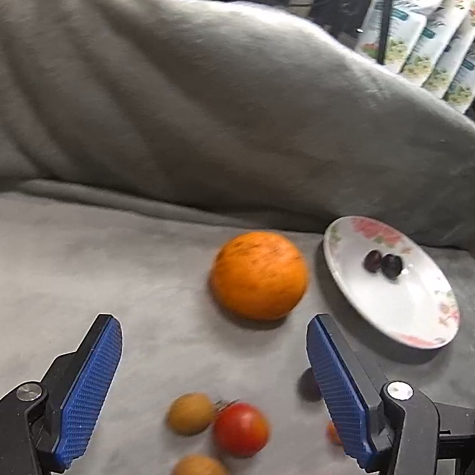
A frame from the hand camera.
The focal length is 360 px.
<question>The large orange @ (258, 278) is the target. Which way does the white floral plate @ (414, 307) have to move in the image to reach it, right or left?</question>
<answer>Left</answer>
<question>I'm curious, is the large orange @ (258, 278) wider than 3 cm?</question>
<answer>Yep</answer>
